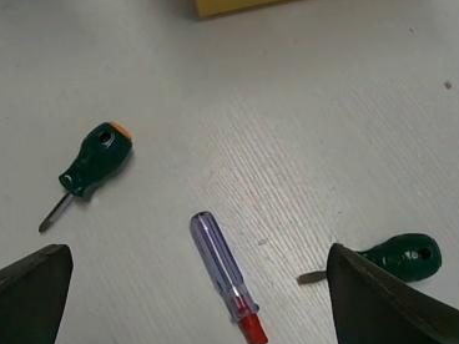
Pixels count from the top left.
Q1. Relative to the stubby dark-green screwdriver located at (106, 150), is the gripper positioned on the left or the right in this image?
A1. right

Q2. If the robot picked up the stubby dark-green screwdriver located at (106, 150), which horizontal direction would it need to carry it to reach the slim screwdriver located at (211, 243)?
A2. right

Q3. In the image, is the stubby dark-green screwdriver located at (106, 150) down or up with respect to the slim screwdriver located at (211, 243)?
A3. up

